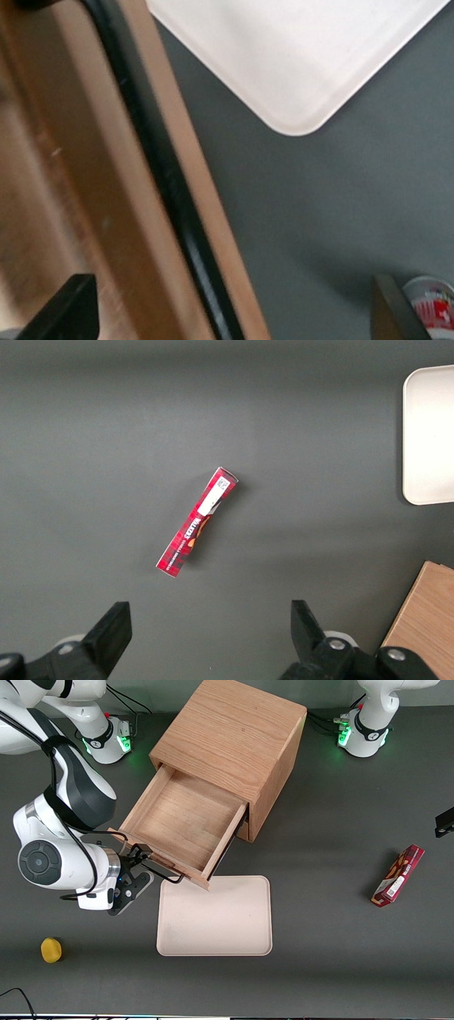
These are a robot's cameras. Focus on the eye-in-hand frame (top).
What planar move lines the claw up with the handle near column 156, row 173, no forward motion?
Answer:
0.024 metres left and 0.036 metres up, then it's aligned.
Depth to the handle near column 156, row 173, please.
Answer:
About 0.155 metres from the camera.
